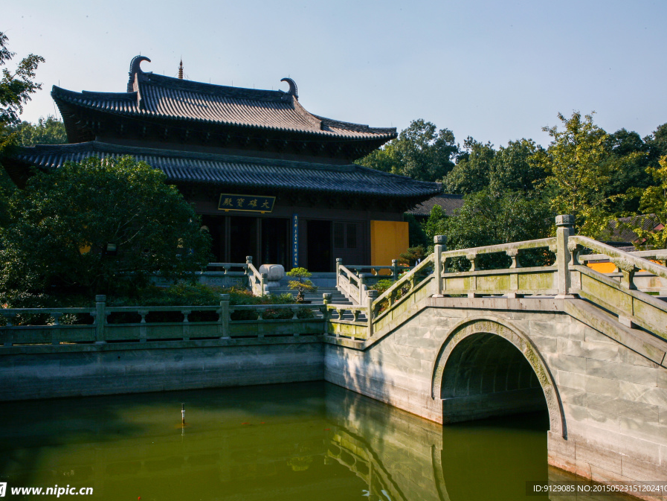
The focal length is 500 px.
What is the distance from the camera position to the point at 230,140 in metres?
20.3

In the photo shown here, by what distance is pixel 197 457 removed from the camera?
25.1 ft

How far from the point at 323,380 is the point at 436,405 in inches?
174

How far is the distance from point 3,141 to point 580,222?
2108 centimetres

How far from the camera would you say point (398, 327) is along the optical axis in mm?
9967

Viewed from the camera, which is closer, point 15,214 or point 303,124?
point 15,214

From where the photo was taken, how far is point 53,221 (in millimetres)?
11250

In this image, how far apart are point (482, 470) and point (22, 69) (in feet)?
47.9

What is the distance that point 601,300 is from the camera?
20.2ft

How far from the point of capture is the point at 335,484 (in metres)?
6.89

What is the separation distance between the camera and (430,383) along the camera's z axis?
904 centimetres

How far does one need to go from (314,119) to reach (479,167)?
2346 centimetres

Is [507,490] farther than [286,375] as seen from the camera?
No

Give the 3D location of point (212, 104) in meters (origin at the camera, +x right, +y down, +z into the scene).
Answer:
(-5.42, -6.52, 22.26)

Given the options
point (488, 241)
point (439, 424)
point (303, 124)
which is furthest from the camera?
point (303, 124)

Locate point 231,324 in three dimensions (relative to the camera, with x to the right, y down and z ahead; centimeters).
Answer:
(-245, 178, 1198)

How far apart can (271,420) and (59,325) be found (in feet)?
16.7

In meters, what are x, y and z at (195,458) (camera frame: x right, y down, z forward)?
(-2.11, 3.17, 7.58)

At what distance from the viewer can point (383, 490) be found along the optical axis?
6.74 m

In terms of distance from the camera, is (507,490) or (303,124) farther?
(303,124)

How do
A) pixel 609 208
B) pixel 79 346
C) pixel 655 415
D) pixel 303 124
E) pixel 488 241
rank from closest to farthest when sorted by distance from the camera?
pixel 655 415 < pixel 79 346 < pixel 488 241 < pixel 303 124 < pixel 609 208

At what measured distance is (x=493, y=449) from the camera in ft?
26.1

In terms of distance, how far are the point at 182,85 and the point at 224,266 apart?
10.9 m
